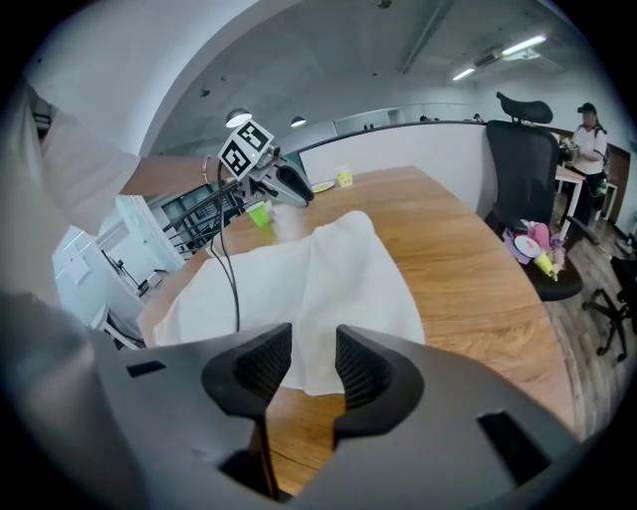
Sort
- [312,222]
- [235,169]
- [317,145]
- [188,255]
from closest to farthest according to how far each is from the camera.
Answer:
[235,169] → [312,222] → [317,145] → [188,255]

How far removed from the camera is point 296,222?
45.9 centimetres

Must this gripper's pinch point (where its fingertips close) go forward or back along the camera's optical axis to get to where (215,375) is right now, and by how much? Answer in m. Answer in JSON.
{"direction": "back", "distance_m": 0.067}

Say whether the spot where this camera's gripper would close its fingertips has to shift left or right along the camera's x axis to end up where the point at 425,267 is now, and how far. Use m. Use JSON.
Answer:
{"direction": "right", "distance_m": 0.165}

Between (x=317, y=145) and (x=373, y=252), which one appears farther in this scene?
(x=317, y=145)

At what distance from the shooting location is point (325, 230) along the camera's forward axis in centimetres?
34.6

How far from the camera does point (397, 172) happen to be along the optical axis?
1.936ft

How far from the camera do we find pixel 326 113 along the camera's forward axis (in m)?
4.112

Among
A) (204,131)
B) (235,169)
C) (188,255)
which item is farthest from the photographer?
(204,131)

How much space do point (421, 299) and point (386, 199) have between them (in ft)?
1.073

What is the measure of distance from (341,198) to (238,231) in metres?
0.441

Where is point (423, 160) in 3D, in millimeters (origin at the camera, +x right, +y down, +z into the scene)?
(561, -472, 616)

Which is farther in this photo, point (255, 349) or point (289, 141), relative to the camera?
point (289, 141)

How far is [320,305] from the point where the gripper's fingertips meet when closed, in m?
0.094

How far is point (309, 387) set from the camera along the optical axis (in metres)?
0.118

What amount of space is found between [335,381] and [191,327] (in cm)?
28.0

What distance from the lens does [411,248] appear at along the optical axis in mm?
227

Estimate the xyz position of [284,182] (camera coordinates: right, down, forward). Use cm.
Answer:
(-6.3, -13.5, 27.8)

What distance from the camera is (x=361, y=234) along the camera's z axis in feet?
0.957

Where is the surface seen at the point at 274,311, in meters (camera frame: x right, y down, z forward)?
(-0.062, 0.089, 0.209)

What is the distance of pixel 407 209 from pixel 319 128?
6.033m

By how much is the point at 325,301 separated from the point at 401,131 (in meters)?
0.851

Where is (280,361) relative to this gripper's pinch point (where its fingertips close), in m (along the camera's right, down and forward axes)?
(-0.018, 0.025, -0.016)

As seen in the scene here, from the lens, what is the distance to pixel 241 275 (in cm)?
31.1

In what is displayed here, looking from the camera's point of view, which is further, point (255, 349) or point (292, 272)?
point (292, 272)

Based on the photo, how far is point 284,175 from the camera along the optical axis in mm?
302

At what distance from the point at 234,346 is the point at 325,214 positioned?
0.413 meters
